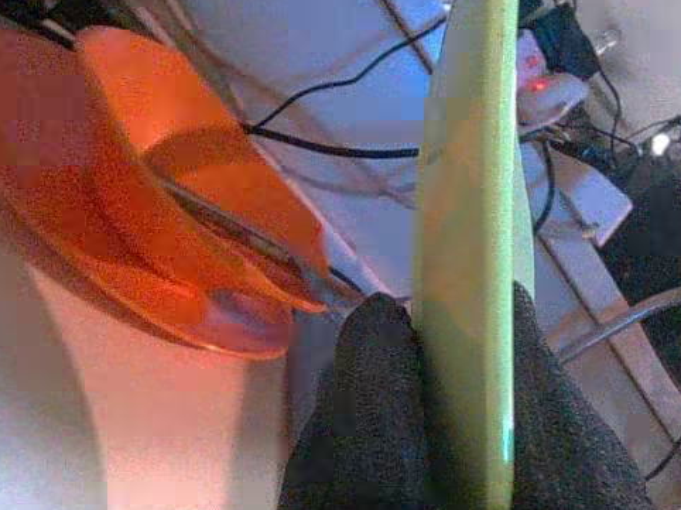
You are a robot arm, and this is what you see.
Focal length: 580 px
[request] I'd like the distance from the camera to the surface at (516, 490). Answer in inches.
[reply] The depth is 2.3 inches.
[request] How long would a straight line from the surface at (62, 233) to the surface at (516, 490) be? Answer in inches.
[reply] Roughly 9.4 inches.
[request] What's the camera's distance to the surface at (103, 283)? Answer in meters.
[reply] It's 0.252 meters away.
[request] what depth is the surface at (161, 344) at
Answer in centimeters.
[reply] The depth is 27.8 centimeters.
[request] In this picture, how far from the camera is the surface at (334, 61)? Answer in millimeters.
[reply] It's about 470 millimeters away.
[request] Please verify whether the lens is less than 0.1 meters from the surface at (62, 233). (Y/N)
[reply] N
